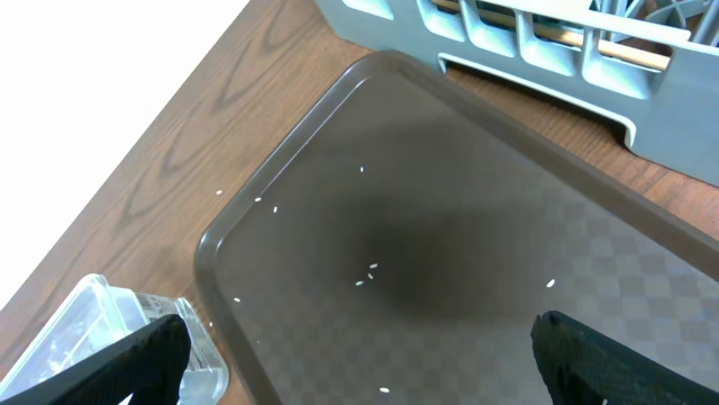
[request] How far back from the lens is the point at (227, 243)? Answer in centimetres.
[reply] 37.9 cm
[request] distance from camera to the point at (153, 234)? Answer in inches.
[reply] 17.4 in
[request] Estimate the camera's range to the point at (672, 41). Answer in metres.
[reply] 0.164 m
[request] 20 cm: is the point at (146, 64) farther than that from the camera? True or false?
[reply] True
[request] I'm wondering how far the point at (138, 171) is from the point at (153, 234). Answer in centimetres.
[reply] 11.2 cm
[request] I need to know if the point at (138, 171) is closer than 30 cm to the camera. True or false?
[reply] False
